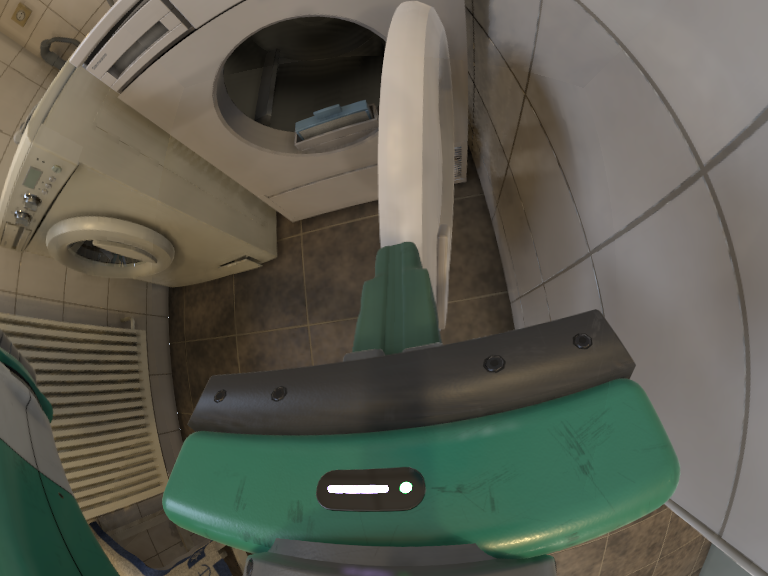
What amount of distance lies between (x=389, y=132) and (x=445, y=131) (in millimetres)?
387

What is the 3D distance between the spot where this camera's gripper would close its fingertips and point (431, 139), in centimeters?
9.0

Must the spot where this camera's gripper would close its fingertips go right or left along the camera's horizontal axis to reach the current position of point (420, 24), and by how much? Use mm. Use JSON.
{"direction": "right", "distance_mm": 20}

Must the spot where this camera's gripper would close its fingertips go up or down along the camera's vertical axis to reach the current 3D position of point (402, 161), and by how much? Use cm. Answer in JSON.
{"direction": "up", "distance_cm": 6.2}

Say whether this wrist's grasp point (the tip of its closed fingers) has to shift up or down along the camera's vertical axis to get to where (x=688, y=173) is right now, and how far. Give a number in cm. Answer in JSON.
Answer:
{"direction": "up", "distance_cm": 6.0}

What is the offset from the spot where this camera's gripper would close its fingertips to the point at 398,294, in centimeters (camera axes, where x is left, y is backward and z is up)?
(0.3, 4.2, -1.7)

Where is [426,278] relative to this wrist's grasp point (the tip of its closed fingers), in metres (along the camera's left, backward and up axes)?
(-0.008, 0.039, -0.010)

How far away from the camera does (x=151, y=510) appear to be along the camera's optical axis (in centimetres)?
67.1

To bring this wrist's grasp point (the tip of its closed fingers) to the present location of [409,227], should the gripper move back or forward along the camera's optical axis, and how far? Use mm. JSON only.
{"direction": "forward", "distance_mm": 33}

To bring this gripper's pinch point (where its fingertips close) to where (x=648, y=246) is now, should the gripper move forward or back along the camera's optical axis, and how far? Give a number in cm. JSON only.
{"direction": "forward", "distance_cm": 2.1}

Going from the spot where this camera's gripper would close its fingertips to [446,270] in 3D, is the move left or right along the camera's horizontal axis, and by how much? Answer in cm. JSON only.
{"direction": "right", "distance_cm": 4.2}

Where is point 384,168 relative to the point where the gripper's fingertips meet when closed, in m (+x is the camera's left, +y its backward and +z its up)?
(0.008, -0.018, 0.059)

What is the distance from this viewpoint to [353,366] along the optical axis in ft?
0.223

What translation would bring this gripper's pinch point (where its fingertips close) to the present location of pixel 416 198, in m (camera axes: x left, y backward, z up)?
(-0.012, -0.026, 0.042)

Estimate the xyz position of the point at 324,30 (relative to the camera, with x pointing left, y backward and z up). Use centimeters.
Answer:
(18.3, -65.3, 79.0)

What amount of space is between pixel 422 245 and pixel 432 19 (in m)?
0.208

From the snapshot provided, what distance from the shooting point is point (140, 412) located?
0.707 m

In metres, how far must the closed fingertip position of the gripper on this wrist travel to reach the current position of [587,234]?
0.266

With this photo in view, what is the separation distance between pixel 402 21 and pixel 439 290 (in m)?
0.226

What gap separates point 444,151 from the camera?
0.507 m
